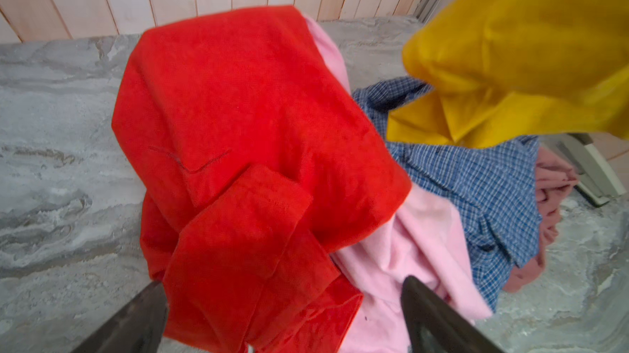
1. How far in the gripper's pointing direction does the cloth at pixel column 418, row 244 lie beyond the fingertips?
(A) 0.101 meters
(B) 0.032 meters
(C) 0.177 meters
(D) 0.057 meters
D
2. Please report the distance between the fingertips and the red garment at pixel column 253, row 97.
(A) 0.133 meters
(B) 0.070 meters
A
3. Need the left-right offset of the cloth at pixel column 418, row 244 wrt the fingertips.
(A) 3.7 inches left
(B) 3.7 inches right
B
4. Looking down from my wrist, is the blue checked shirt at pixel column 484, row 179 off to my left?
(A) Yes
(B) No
B
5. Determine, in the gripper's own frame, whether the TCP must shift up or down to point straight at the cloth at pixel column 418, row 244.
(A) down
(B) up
A
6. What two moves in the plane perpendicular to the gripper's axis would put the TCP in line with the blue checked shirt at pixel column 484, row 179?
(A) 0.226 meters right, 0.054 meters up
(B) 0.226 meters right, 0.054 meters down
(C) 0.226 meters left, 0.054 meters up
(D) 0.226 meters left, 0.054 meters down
B
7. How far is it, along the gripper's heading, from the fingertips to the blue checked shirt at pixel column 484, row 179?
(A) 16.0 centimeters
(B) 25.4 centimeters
A
